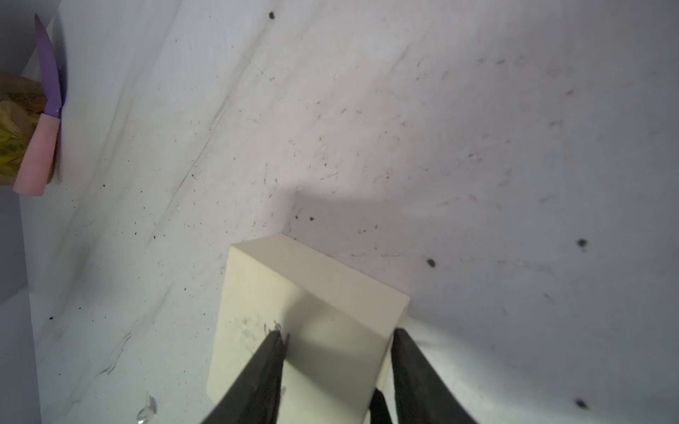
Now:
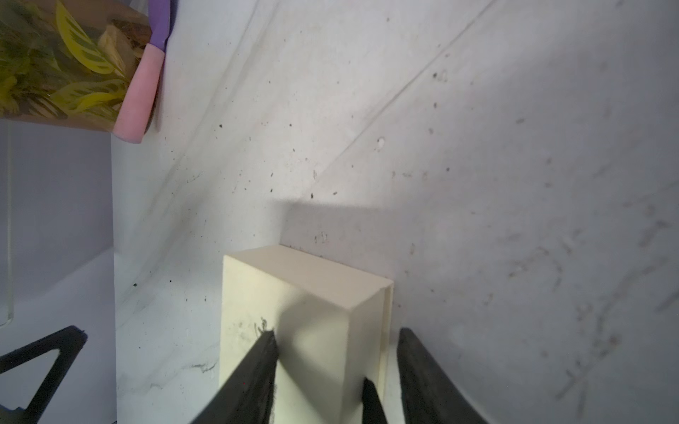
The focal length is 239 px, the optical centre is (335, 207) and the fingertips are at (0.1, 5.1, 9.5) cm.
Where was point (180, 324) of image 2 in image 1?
[90, 341]
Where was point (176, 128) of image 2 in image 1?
[75, 181]
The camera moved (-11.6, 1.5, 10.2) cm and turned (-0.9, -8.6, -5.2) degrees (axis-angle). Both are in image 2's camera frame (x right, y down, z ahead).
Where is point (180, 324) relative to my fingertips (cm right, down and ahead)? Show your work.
Same point in image 1: (90, 341)
Lens distortion: small
With the camera's turn undone = (90, 341) rotated by (0.9, 8.6, 5.2) degrees = (147, 301)
Parallax in x = 147 - 180 = -33 px
Pixels from centre = 147 - 335 = -188 px
Depth = (focal length * move right - pixels from centre * move ahead) / parallax = (239 * (-11.6) - (-188) * 10.2) / (-33) = (-2772.4 - (-1917.6)) / (-33) = -854.8 / (-33) = 25.9 cm
Right of the camera: about -16.8 cm
Down from the camera: about 11.8 cm
Offset = (right, down, depth) - fingertips = (-16.8, 11.8, 25.9) - (0.1, 5.1, 9.5) = (-16.9, 6.7, 16.4) cm
Is that point where the fingertips would close? no
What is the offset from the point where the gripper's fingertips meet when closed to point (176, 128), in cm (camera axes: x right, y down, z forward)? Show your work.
Same point in image 1: (75, 181)
Lens distortion: small, but non-square pixels can throw off triangulation
Depth by eye: about 25.4 cm
Right of the camera: about -16.9 cm
Down from the camera: about -7.8 cm
Offset = (right, down, depth) - fingertips = (-16.9, -7.8, 25.4) - (0.1, 5.1, 9.5) = (-17.0, -12.9, 15.9) cm
Is that point where the fingertips would close? no
